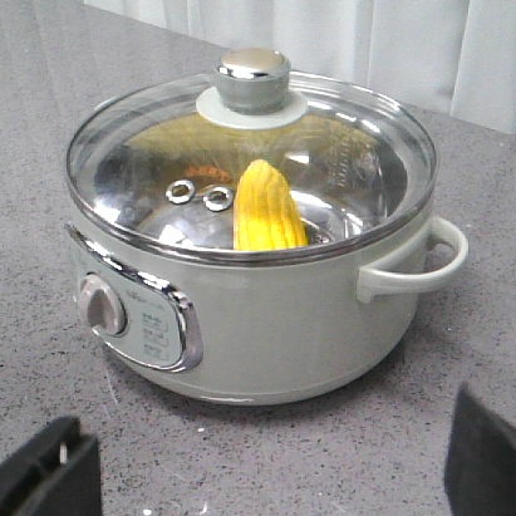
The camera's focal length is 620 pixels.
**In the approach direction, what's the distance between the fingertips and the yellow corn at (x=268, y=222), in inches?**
10.8in

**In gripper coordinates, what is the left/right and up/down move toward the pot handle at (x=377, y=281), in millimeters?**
right 61mm / down 45mm

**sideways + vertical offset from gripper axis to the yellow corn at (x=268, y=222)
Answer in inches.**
right 0.1in / down 1.0in

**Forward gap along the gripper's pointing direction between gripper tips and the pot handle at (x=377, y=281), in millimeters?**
219mm

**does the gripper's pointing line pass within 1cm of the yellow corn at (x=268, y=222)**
no

